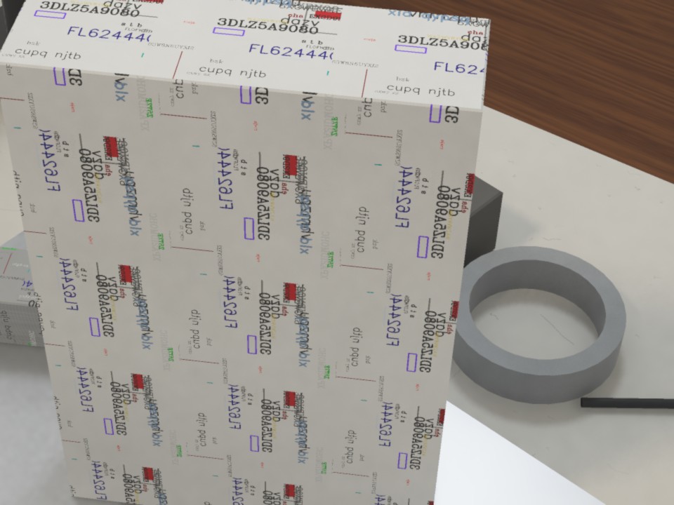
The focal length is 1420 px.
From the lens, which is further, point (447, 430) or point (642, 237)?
point (642, 237)

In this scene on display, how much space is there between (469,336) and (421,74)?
272 millimetres

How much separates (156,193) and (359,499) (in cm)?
20.8

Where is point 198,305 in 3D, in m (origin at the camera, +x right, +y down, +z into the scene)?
(-0.059, 0.023, 0.607)

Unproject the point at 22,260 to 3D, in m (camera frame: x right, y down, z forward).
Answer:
(-0.175, 0.004, 0.791)

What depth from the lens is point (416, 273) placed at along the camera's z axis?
577mm

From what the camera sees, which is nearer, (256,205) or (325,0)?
(256,205)

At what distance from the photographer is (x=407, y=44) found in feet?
1.778

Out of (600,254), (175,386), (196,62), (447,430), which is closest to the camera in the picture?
(196,62)

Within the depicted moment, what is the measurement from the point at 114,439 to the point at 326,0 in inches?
59.27

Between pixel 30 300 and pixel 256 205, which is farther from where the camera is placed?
pixel 30 300

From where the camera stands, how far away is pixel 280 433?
662 mm

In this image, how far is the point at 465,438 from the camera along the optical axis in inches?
29.63

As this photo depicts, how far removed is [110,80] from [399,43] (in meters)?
0.110

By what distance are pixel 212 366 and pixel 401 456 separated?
100mm

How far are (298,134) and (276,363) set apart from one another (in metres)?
0.133

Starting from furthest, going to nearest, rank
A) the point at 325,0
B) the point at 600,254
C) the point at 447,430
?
1. the point at 325,0
2. the point at 600,254
3. the point at 447,430

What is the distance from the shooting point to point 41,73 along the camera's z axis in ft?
1.734

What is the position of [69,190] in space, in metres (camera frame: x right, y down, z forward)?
(-0.107, -0.025, 0.569)

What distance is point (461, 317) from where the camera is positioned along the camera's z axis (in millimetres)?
783

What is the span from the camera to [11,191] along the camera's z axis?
88.2cm

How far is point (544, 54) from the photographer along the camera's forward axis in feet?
6.655

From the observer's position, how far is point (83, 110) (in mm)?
538
